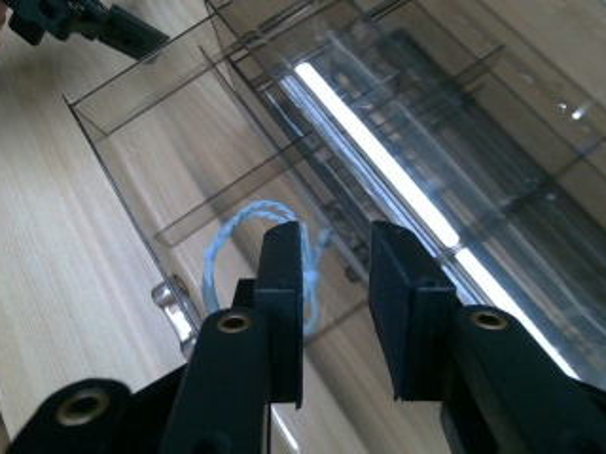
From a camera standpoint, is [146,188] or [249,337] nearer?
[249,337]

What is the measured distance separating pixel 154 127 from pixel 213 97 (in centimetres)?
4.7

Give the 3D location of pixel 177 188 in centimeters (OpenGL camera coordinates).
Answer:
(-8.4, 2.6, -27.4)

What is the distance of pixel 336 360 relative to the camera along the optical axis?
0.760 feet

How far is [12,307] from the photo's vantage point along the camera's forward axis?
0.839 ft

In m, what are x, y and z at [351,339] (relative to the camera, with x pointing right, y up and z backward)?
(0.027, -0.064, -0.234)

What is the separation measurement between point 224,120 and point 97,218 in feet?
0.356

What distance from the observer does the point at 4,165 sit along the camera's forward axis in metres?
0.289

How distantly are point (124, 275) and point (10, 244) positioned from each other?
0.084m

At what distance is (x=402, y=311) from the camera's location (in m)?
0.079

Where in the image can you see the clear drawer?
[127, 203]

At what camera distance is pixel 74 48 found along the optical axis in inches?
12.53

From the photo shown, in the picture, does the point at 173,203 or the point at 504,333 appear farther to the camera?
the point at 173,203

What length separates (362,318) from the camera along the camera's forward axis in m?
0.238

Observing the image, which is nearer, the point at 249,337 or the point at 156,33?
the point at 249,337

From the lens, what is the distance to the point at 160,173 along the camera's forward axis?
27.9cm

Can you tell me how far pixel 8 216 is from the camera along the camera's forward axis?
276mm

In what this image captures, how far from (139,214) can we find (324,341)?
0.475 ft
